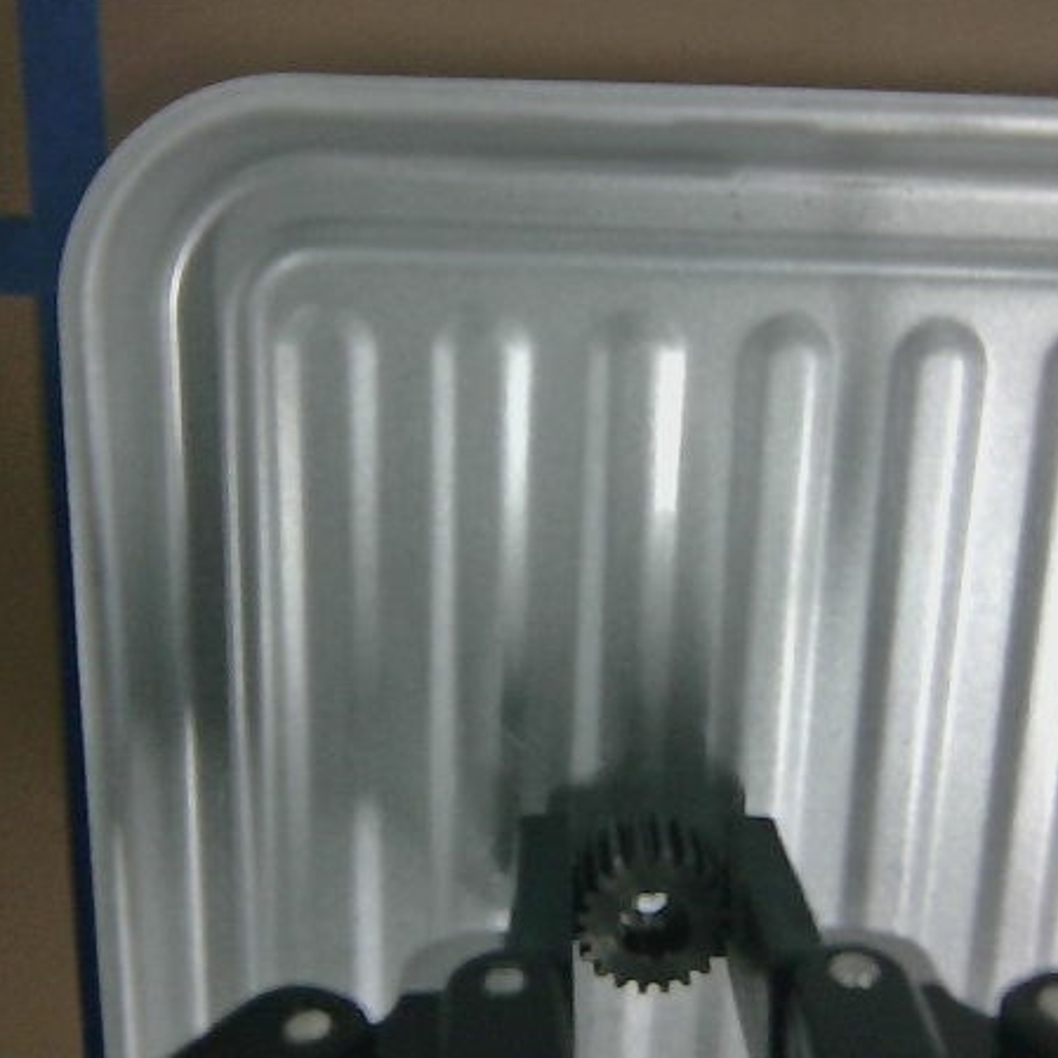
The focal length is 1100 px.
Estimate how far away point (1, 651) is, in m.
0.155
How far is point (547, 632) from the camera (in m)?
0.153
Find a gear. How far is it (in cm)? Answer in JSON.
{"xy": [651, 891], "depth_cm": 14.3}
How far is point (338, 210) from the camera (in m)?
0.141
